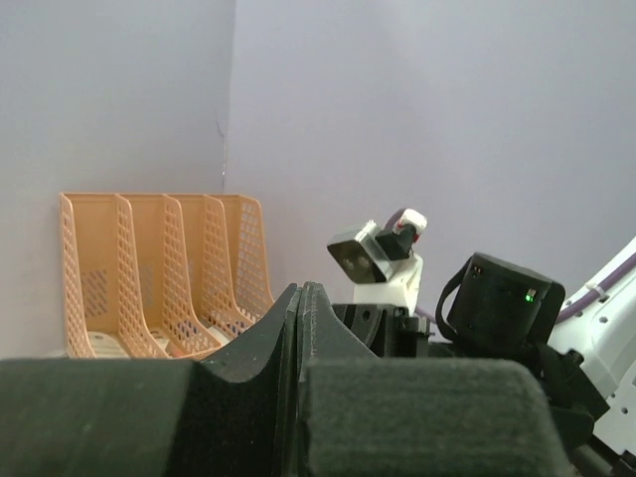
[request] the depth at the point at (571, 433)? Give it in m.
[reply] roughly 0.283m
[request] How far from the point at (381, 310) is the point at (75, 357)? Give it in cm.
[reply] roughly 57.3cm
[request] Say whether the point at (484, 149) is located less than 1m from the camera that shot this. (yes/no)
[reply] yes
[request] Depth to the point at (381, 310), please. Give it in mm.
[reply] roughly 238mm
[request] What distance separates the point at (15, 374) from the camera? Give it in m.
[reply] roughly 0.033m
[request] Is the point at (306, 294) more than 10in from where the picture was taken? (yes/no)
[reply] no
